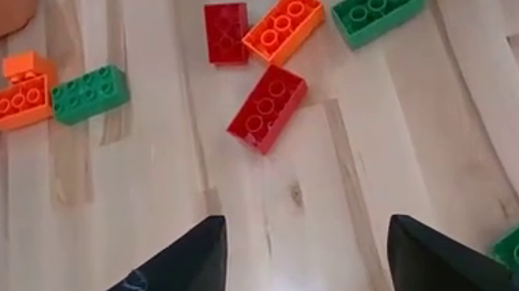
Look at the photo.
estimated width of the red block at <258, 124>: 3.5 cm
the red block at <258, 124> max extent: 6.3 cm
